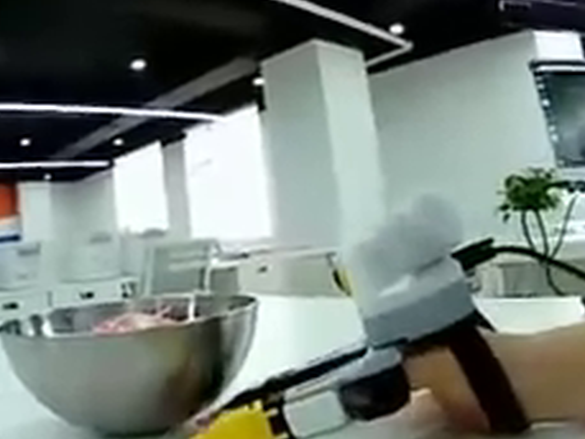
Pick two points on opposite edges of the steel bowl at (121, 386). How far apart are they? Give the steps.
Real size ≈ 15.3 cm
Edges: (22, 380), (245, 355)
Apparent size = √((245 − 22)² + (380 − 355)²) = 224 px
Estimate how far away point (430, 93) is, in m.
5.045
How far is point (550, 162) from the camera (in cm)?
413.2
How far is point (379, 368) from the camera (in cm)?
27.4
